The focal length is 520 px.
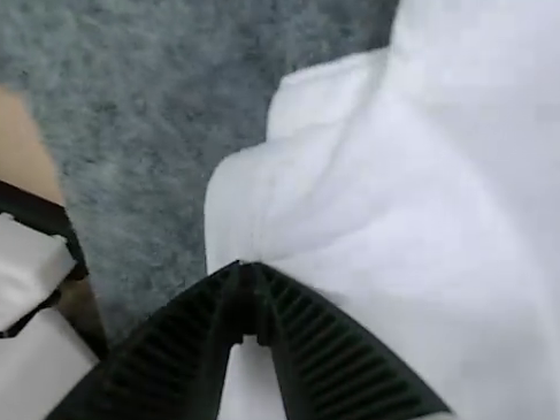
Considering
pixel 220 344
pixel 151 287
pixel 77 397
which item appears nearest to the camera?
pixel 77 397

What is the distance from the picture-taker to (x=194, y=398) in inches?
3.57

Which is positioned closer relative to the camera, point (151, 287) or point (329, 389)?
point (329, 389)

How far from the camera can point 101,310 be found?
0.139 metres

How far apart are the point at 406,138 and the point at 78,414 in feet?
0.248

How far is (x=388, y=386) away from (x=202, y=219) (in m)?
0.055

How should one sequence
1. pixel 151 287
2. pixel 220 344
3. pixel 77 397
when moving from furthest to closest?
pixel 151 287 → pixel 220 344 → pixel 77 397

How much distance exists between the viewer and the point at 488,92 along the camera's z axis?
0.097 meters

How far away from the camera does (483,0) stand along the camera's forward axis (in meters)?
0.089

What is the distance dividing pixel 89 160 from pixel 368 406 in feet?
0.260

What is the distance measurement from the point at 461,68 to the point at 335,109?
0.024m

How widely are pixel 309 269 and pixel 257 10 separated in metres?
0.057

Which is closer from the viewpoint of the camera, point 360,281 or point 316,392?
point 316,392

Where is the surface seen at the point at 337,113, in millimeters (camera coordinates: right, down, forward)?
(11, -19, 103)

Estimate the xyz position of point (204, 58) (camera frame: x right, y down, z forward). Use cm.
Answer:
(-1.5, -3.0, 10.3)

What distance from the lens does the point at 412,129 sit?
101 millimetres

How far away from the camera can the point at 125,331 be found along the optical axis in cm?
14.1

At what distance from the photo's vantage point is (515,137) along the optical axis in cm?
10.0

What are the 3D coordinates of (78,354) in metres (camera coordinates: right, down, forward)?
(-0.055, 0.040, 0.145)

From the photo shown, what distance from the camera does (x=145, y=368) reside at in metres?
0.094

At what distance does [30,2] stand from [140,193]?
0.145ft

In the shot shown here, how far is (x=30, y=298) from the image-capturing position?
13.7 cm

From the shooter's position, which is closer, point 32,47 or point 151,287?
point 32,47
